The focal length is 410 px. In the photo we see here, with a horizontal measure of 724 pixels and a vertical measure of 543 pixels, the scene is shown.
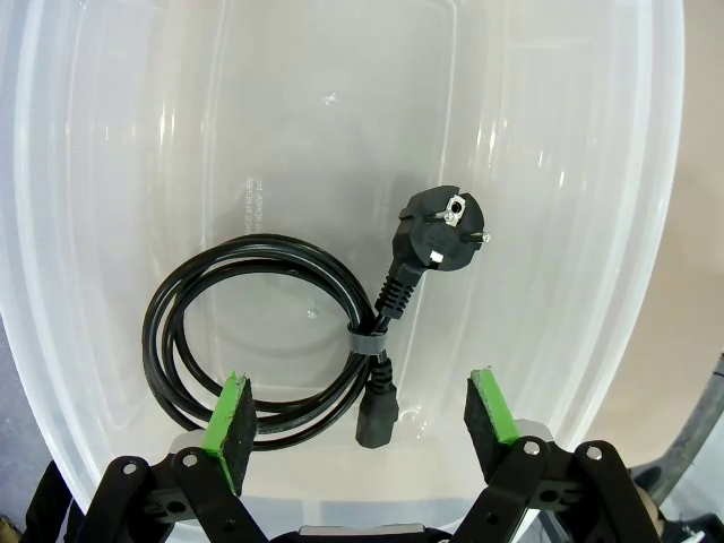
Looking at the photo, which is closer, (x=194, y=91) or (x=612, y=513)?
(x=612, y=513)

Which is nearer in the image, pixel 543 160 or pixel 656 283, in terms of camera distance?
pixel 543 160

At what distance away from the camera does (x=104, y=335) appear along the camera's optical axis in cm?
21.6

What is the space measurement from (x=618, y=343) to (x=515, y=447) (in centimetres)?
24.9

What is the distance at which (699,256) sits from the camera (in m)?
0.264

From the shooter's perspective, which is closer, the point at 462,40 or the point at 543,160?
the point at 462,40

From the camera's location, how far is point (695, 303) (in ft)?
0.928

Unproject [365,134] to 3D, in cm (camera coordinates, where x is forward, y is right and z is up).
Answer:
(19.7, 0.3, 7.2)

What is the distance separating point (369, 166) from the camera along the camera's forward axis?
0.666ft

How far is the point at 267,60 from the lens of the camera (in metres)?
0.176

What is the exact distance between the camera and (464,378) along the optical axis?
27.2cm

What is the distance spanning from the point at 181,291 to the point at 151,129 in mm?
81

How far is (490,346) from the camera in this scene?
264mm

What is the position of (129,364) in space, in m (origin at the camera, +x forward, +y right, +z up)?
(0.223, -0.143, -0.053)

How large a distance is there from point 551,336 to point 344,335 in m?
0.149

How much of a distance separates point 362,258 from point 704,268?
30.5cm

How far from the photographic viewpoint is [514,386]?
11.09 inches

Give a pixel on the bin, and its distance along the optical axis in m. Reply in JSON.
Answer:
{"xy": [109, 148], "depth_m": 0.177}
